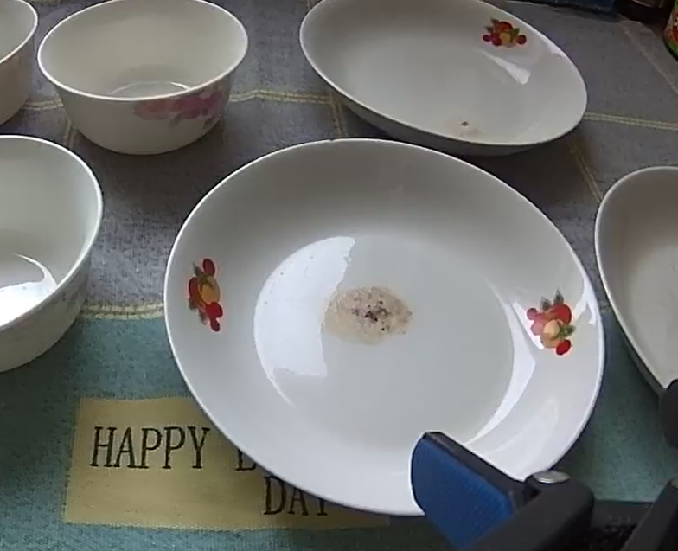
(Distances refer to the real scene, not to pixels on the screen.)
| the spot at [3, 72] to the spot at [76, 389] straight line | 0.178 m |
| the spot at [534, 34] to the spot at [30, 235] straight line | 0.354 m |
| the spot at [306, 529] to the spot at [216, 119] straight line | 0.215 m |
